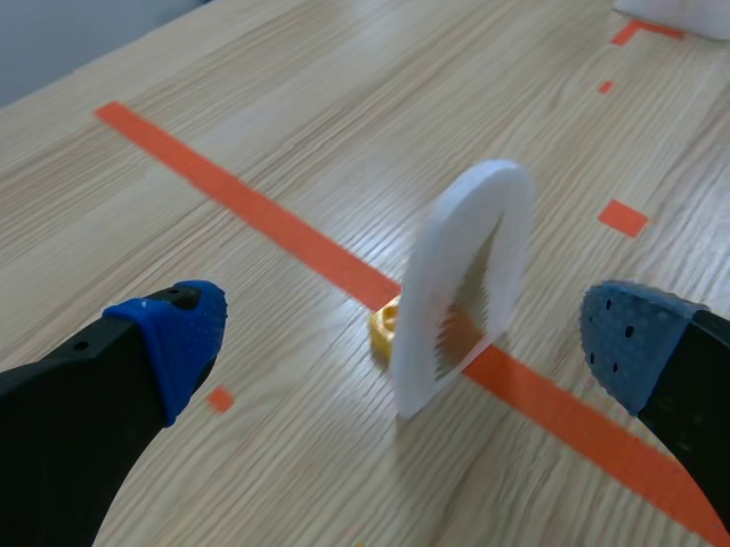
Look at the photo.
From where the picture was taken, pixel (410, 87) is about 305 millimeters away.
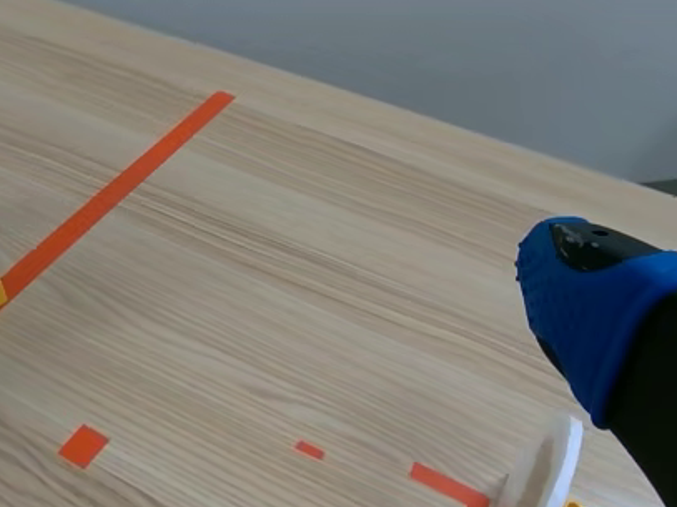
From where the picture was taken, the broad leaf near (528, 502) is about 280 millimeters away.
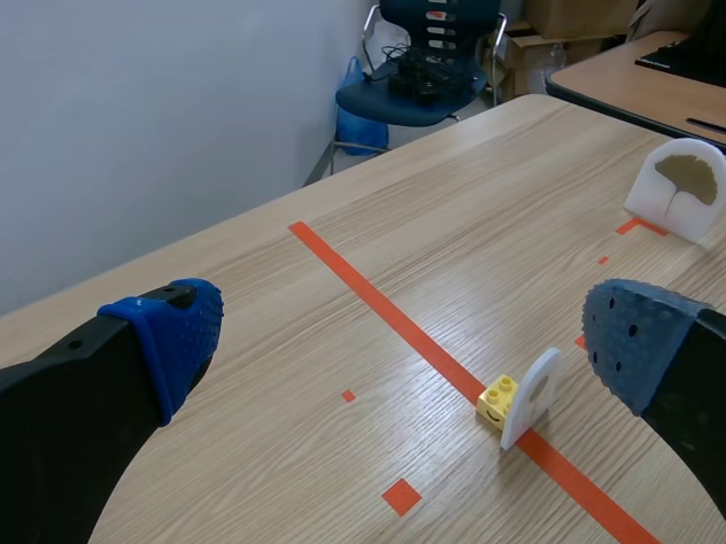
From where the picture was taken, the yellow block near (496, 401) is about 335 millimeters away.
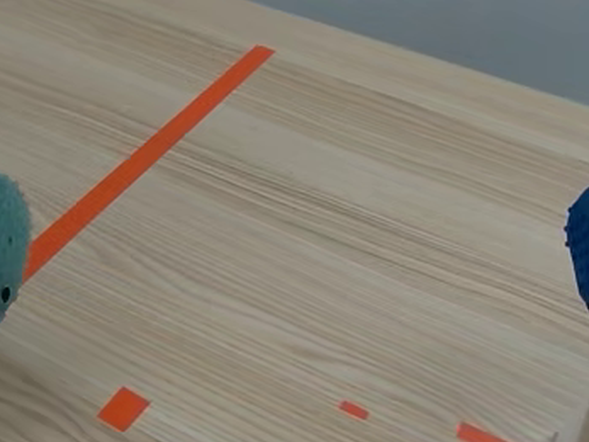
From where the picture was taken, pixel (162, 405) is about 362 millimeters away.
